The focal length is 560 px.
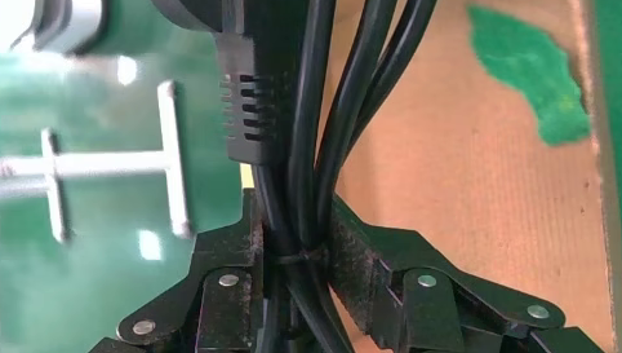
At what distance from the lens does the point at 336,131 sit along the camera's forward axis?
140 mm

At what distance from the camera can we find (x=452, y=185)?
1.066 ft

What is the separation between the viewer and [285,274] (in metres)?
0.15

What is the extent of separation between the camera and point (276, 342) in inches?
5.93

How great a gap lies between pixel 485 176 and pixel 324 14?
0.21 metres

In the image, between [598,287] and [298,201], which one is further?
[598,287]

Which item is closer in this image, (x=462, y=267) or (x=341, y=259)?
(x=341, y=259)

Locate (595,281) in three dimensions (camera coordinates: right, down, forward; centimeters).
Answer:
(13.9, 5.2, 28.6)

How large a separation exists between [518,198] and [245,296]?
0.748 feet

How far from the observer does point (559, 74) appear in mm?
288

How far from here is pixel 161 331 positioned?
0.10 m

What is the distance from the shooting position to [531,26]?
29.3 cm

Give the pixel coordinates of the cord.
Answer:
(307, 118)

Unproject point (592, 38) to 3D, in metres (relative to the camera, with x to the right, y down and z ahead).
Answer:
(0.129, -0.063, 0.274)

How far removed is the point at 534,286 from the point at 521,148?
73 millimetres

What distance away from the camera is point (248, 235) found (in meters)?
0.14

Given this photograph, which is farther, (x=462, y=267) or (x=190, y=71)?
(x=190, y=71)

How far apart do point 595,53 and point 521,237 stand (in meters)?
0.10
